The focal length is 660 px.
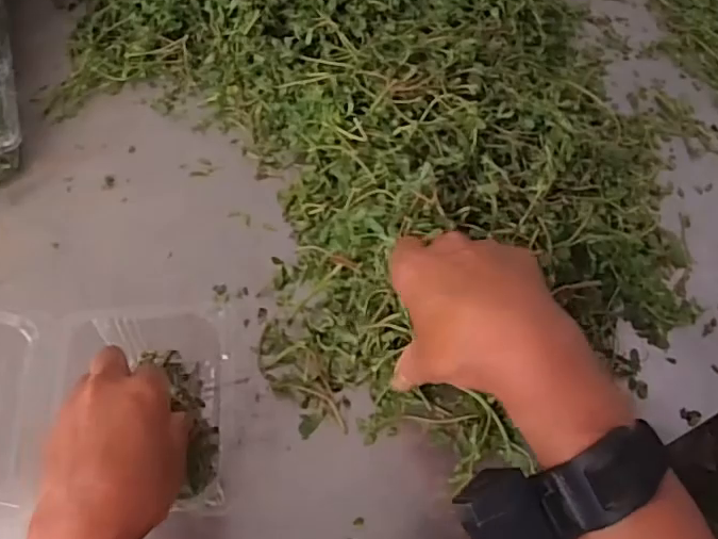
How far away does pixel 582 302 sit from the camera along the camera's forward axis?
0.43m

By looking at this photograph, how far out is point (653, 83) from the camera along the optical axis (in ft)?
2.04

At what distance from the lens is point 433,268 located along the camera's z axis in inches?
13.36

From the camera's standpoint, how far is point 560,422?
0.28m

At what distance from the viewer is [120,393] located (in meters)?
0.32

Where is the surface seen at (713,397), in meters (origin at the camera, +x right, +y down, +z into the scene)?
(0.266, 0.080, 0.427)

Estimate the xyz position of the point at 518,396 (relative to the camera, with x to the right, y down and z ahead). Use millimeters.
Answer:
(73, 54, 284)

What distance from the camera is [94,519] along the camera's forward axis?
0.874 ft

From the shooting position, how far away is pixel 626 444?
0.873 ft

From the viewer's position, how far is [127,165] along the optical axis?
1.752ft

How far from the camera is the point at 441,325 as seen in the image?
31.6 centimetres

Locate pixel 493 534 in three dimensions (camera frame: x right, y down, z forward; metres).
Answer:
(0.065, 0.115, 0.274)
